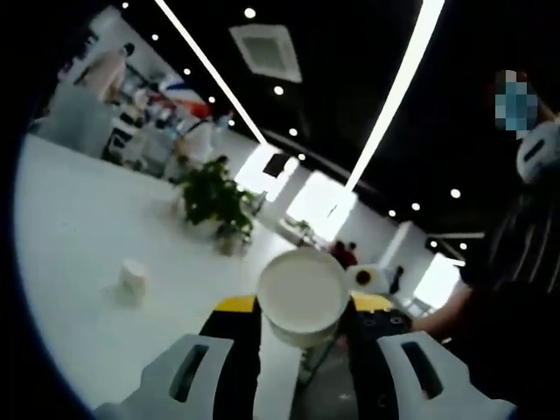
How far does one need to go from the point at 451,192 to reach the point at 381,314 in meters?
3.68

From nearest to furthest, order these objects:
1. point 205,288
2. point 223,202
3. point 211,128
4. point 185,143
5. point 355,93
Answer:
1. point 205,288
2. point 223,202
3. point 185,143
4. point 211,128
5. point 355,93

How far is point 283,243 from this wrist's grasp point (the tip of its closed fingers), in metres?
1.60

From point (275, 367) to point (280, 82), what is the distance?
3.67 meters

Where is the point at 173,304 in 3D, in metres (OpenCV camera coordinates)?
(-0.271, 0.195, 0.303)

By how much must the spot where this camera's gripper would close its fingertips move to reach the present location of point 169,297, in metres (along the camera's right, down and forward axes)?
(-0.285, 0.134, 0.186)

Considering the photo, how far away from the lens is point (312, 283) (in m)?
0.10

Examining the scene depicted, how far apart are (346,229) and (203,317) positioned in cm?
495.5

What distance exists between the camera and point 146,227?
46.6 centimetres

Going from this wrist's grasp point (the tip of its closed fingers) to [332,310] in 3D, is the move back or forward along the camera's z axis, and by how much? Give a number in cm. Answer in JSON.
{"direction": "back", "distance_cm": 3.7}

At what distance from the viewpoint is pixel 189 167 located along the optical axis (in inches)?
49.48

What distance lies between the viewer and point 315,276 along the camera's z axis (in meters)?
0.10

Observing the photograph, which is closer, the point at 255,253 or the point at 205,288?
the point at 205,288

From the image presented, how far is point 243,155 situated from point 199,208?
5.10m

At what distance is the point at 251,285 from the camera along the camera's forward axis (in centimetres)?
63.4

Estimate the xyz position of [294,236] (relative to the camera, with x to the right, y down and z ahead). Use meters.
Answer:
(-0.074, 0.388, 3.331)

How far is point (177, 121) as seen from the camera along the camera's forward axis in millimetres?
2766

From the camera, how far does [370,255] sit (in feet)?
15.90

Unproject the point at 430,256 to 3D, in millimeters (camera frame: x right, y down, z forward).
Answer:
(3723, 1185, 4237)

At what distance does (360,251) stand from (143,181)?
5.02 m

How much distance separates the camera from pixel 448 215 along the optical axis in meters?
3.23

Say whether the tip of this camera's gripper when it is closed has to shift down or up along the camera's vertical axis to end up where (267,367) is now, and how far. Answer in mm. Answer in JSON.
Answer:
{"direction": "down", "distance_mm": 277}

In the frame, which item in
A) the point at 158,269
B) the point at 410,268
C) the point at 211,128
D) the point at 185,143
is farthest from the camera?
the point at 410,268

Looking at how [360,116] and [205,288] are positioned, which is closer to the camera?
[205,288]

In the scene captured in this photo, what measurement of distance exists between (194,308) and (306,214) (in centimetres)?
485.2

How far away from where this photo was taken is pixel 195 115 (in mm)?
4267
